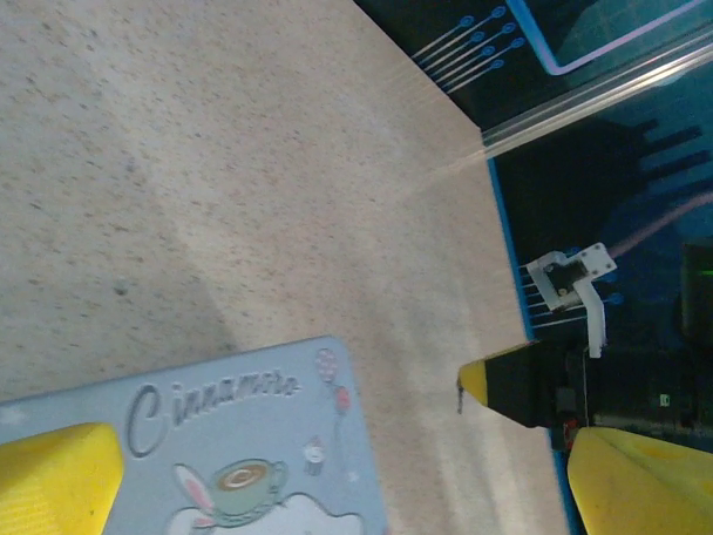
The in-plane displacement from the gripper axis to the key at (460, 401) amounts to 12.5 centimeters right and 26.5 centimeters down.
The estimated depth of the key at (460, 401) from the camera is 49.0 centimeters.
